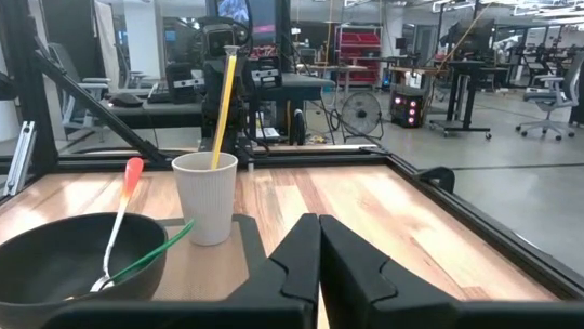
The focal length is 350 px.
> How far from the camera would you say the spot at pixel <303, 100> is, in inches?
That's 46.5 in.
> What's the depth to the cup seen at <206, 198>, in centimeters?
42.3 cm from the camera.
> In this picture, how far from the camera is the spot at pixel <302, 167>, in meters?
It's roughly 0.759 m from the lens.
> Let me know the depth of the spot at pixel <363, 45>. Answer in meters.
Estimated at 5.064 m.
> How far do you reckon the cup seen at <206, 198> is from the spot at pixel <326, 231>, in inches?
Straight line: 13.8 in.
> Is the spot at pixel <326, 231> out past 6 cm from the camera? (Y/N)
Y.
